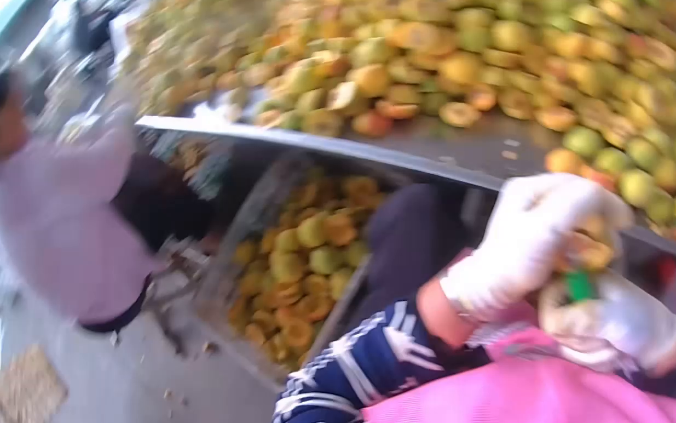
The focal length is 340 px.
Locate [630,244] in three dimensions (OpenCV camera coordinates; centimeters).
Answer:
(56.0, 4.4, 46.9)

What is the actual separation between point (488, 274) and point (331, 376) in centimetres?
17.5

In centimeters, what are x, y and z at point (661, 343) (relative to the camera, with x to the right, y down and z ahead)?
(26.8, 10.4, 16.7)

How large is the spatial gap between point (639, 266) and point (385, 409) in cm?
59.7

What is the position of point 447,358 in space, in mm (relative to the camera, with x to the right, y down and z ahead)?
(92, 127, 260)

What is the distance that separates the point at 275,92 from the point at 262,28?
313 millimetres

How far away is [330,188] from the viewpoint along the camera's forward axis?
823 mm

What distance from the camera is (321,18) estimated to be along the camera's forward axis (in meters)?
0.690

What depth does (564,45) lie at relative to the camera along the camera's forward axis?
42.7cm

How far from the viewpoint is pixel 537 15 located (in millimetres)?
455

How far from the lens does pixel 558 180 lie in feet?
0.667

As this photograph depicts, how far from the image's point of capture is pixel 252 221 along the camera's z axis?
849mm

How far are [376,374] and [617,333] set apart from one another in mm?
210

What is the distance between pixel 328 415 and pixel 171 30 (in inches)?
50.43

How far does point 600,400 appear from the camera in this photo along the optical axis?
0.160 meters

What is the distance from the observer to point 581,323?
191 millimetres

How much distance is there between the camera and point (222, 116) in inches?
32.28
